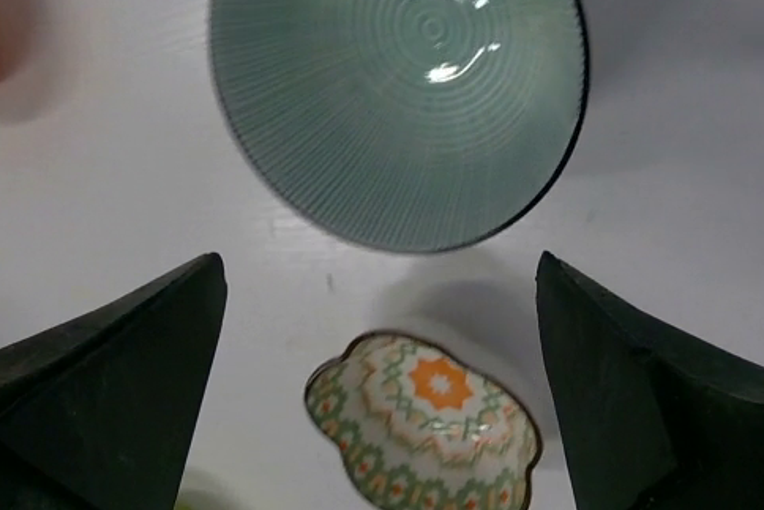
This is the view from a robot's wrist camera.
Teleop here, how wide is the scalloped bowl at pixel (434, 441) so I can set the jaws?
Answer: Approximately 9.9 cm.
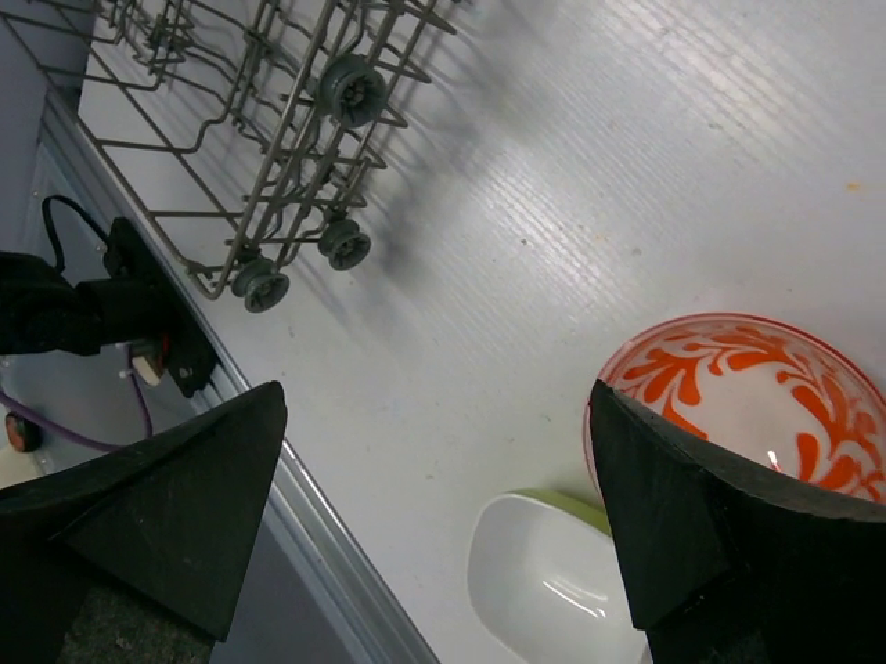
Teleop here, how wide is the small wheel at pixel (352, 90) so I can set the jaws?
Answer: Approximately 3.2 cm.
